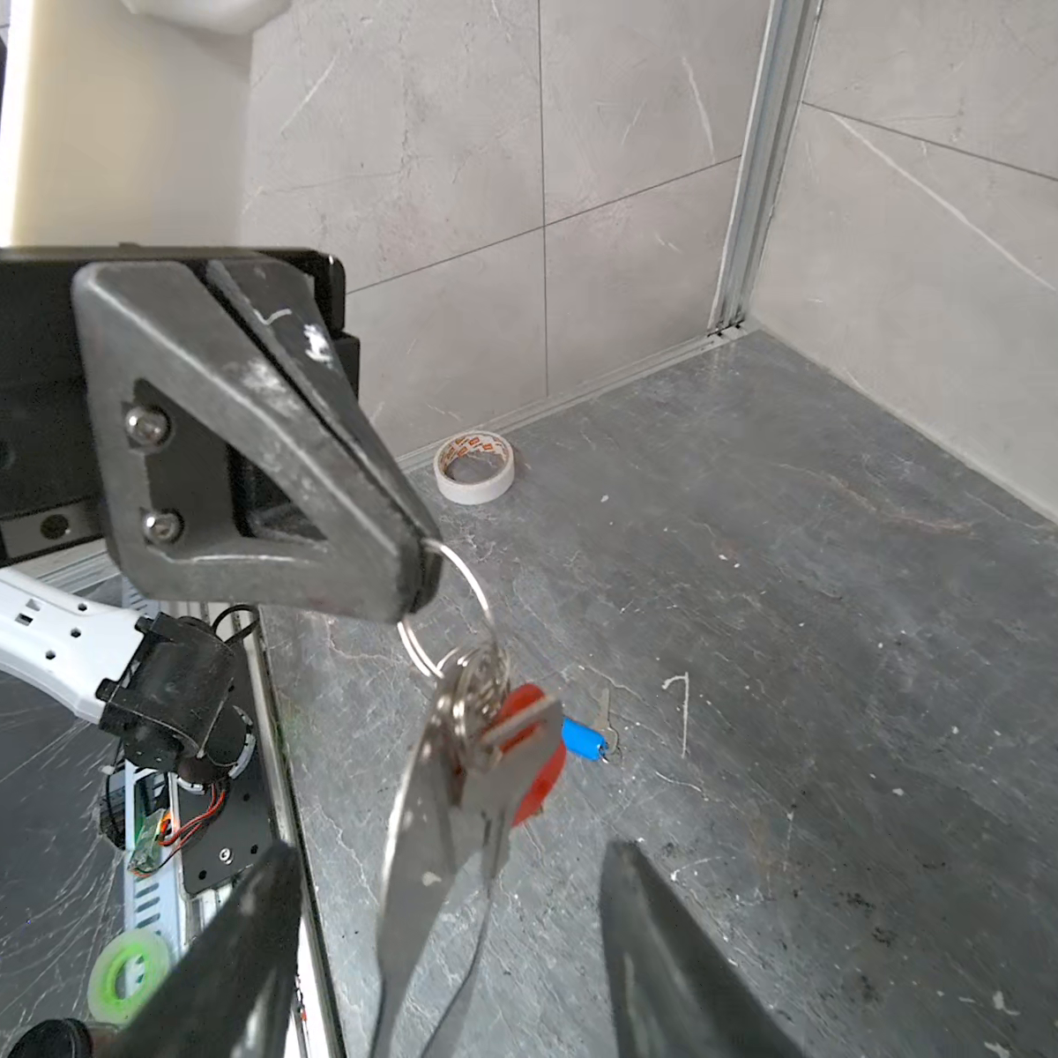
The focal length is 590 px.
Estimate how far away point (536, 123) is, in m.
0.607
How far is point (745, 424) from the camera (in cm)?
67.6
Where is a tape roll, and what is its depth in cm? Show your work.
Pixel: (482, 443)
Endpoints: (434, 475), (514, 461)
Span in the image = √((514 − 434)² + (475 − 461)²) = 81 px
True span ≈ 9.1 cm
Distance = focal length × true span / span in the image = 590 × 9.1 / 81 = 66.3 cm
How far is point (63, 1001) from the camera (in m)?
0.410
